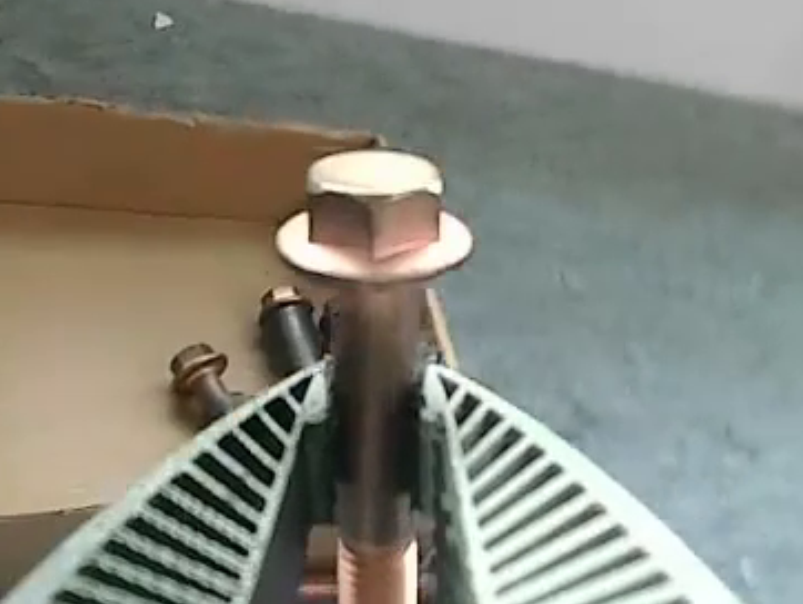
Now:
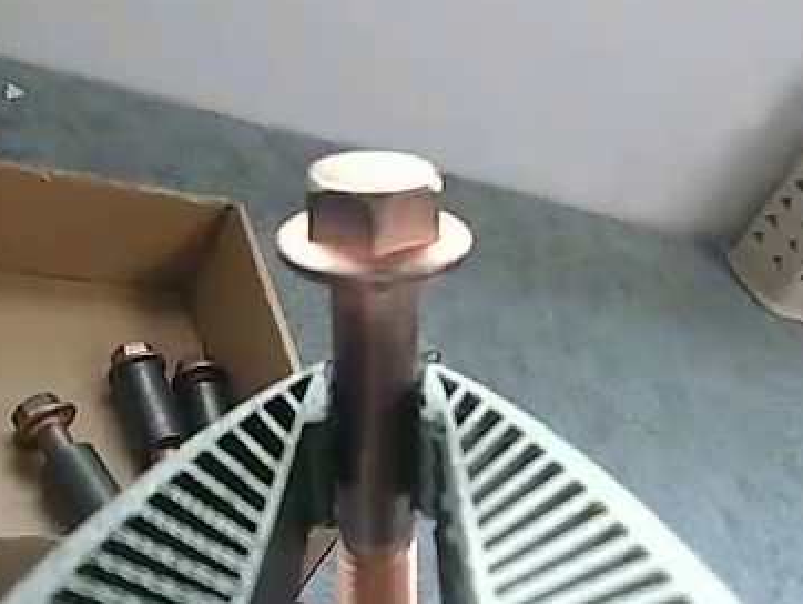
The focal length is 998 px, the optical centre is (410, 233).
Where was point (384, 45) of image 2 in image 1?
out of view
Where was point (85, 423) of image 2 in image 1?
[237, 370]
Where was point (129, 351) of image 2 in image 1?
[278, 296]
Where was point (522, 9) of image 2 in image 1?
out of view
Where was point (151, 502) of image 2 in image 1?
on the gripper
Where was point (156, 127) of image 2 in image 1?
[302, 48]
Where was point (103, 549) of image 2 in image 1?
on the gripper
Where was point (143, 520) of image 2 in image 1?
on the gripper
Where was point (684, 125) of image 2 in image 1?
out of view
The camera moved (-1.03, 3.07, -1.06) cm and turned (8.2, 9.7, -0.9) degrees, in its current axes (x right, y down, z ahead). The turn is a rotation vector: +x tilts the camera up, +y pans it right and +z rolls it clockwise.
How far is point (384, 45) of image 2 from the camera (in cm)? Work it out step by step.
In image 1: out of view, so can't triangulate
Depth by eye ≈ 55.5 cm
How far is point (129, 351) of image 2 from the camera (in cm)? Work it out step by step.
In image 1: (278, 296)
Lens distortion: small
Corrected for the turn = (278, 296) rotated by (-8.2, -9.7, 0.9) degrees = (93, 444)
Parallax in y = 444 - 351 = 93 px
Pixels from centre = 444 - 233 = 211 px
Depth = (focal length * move down - pixels from centre * move ahead) / parallax = (998 * 3.07 - 211 * (-1.06)) / 93 = (3063.86 - (-223.66)) / 93 = 3287.52 / 93 = 35.3 cm
